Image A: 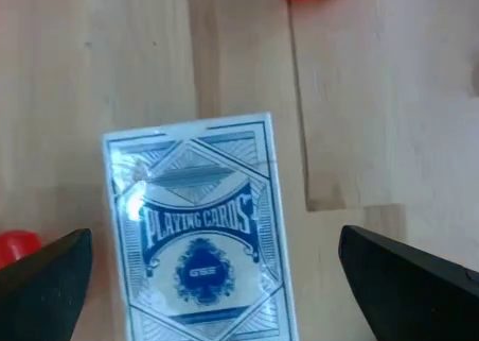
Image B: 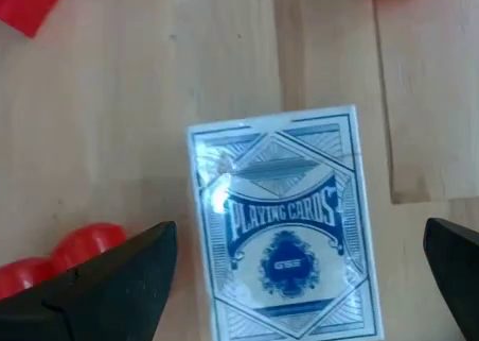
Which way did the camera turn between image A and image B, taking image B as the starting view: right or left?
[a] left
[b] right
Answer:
[b] right
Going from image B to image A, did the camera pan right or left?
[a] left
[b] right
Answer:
[b] right
